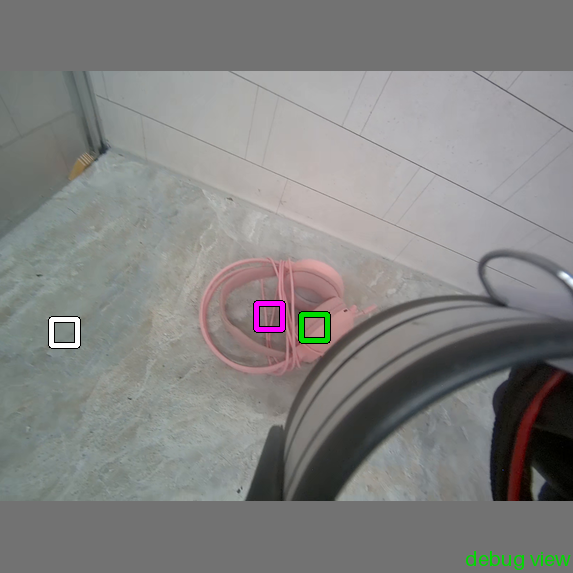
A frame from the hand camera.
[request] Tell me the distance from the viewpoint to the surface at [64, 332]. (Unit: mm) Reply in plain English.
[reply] The photo places the surface at [64, 332] at a depth of 296 millimeters.
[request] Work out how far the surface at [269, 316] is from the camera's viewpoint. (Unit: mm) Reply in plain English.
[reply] In this image, the depth of the surface at [269, 316] is roughly 407 millimeters.
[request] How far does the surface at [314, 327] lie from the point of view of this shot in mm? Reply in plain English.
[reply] Looking through the camera, the surface at [314, 327] is about 317 millimeters away.
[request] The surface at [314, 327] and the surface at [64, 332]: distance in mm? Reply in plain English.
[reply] The actual distance between the surface at [314, 327] and the surface at [64, 332] is close to 316 millimeters.
